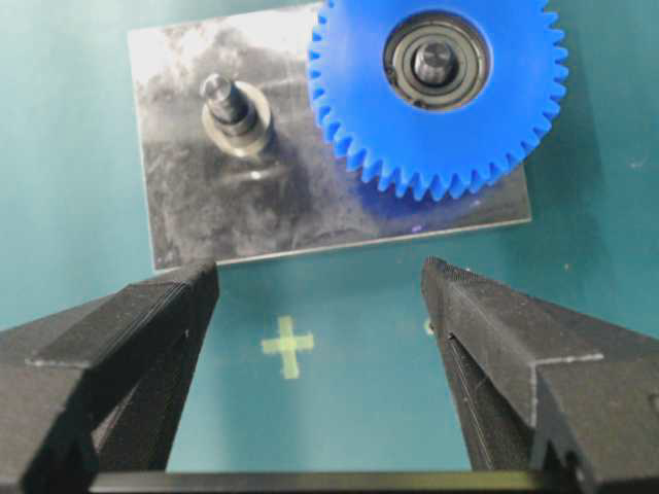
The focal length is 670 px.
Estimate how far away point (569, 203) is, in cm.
28.0
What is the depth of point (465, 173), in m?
0.206
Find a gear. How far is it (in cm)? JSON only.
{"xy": [436, 93], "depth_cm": 21.3}
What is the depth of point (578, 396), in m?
0.085
